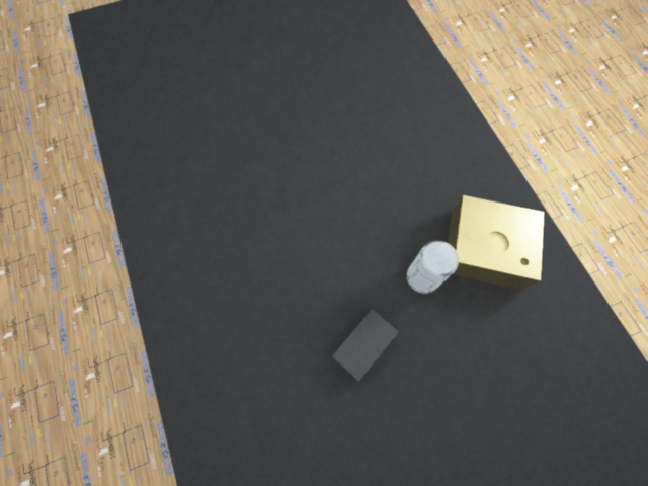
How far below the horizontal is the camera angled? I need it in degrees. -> 69
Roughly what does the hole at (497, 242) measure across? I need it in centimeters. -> 4.3
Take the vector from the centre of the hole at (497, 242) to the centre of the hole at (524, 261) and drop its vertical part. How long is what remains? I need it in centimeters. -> 5.9
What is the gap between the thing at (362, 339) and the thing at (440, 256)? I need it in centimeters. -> 9.0
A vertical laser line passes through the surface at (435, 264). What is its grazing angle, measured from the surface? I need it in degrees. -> 90
